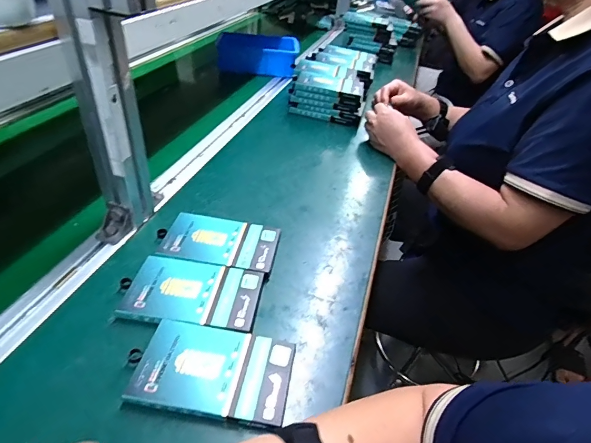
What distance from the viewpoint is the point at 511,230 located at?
0.563 m

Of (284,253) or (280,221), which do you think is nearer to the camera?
(284,253)

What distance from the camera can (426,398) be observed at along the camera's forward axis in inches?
11.64

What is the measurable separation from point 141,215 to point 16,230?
0.556m

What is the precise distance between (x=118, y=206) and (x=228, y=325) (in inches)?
8.44

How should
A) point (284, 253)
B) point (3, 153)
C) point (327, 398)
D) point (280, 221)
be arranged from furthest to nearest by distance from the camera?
point (3, 153), point (280, 221), point (284, 253), point (327, 398)

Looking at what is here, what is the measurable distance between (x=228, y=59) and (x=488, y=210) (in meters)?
0.719

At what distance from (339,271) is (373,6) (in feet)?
5.065

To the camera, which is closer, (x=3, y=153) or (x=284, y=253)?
(x=284, y=253)

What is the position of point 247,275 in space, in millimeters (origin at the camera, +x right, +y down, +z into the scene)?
(-54, 61, 426)

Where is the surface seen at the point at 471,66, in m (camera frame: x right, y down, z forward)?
(0.637, -0.559, 1.324)

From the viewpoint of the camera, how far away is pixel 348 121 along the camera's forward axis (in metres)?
0.783

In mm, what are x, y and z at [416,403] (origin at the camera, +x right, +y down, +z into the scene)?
(97, 145, 295)

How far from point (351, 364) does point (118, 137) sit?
340mm

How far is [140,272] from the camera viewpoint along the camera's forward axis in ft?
1.368

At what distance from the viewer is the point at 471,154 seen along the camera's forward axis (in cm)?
60.6

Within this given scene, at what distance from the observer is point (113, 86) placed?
0.377m

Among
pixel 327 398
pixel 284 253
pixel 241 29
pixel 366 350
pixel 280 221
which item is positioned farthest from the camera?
pixel 241 29

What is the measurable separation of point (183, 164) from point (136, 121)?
19.8 cm

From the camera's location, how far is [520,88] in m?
0.626

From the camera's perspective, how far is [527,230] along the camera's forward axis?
0.549 meters

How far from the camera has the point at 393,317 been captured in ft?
2.718

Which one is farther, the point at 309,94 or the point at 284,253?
the point at 309,94
